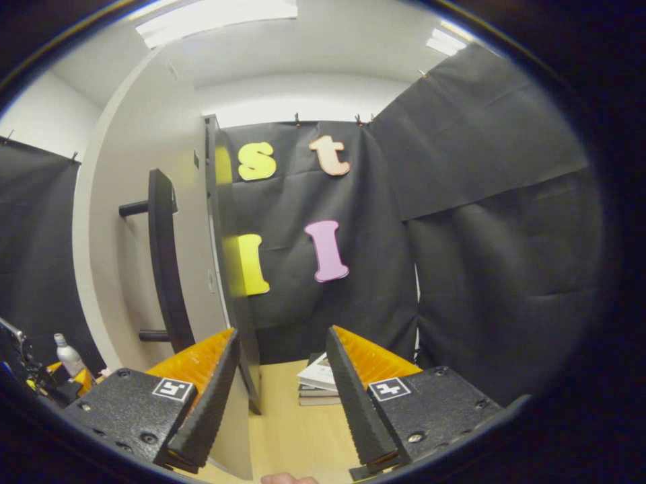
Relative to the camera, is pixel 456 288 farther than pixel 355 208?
No

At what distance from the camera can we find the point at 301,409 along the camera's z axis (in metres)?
0.475

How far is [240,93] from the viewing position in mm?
1226

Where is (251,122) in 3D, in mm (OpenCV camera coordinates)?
(-435, -924, 1198)

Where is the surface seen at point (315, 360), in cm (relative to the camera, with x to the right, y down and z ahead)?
(-0.8, 49.5, 69.7)

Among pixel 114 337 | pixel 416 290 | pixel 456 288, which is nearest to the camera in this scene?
pixel 114 337

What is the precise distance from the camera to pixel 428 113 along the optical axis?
0.809m

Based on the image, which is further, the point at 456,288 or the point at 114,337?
the point at 456,288

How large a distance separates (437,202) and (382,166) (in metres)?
0.451

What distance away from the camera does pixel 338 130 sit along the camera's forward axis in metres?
1.258

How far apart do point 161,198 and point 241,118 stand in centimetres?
147.8

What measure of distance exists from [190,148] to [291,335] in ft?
3.237

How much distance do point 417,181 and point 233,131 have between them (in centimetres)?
114.2

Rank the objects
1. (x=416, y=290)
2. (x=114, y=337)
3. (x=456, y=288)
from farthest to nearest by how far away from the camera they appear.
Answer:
(x=416, y=290)
(x=456, y=288)
(x=114, y=337)

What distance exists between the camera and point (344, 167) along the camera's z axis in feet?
3.881

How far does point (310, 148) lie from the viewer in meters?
1.195

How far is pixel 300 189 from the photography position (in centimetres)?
113.0

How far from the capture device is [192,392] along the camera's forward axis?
5.3 cm

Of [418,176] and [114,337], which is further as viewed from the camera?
[418,176]

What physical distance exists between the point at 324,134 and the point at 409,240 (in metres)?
0.883

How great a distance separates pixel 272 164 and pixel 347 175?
1.406 ft

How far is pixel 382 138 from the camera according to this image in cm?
117.1

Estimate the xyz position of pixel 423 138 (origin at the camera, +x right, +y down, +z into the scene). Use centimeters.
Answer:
(53.1, -57.5, 89.7)
